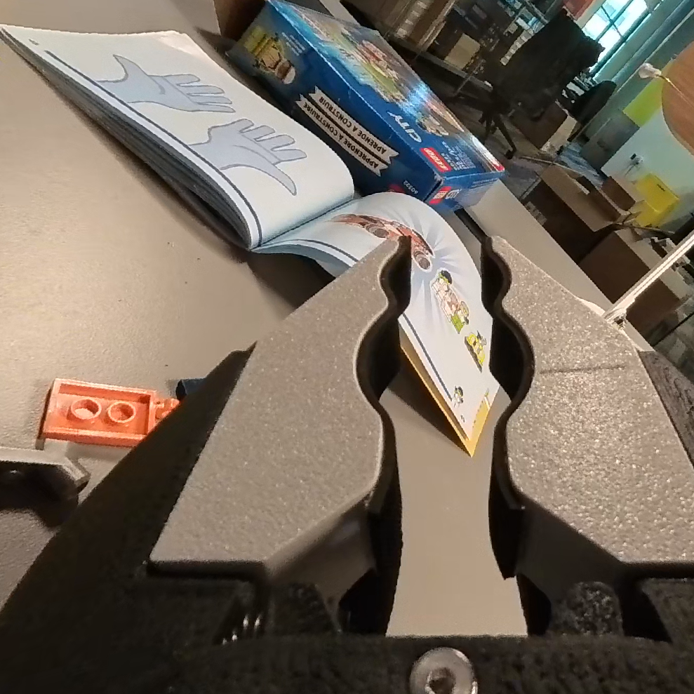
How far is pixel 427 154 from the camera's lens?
0.329 meters

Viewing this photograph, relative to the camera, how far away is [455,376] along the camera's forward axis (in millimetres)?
251

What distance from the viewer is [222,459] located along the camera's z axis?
0.271 feet

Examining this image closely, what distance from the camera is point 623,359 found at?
8.7 cm

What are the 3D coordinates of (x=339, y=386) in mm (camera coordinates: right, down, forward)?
(0, 6, 91)

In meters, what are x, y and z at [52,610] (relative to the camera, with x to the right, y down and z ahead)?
(-0.029, 0.027, 0.069)

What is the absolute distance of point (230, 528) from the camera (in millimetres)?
74

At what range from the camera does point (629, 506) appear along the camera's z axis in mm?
66

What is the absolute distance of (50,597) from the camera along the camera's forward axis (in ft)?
0.232

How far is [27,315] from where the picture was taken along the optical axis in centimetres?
17.2

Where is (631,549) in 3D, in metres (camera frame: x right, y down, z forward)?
(0.033, 0.023, 0.062)

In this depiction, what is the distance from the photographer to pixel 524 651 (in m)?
0.053
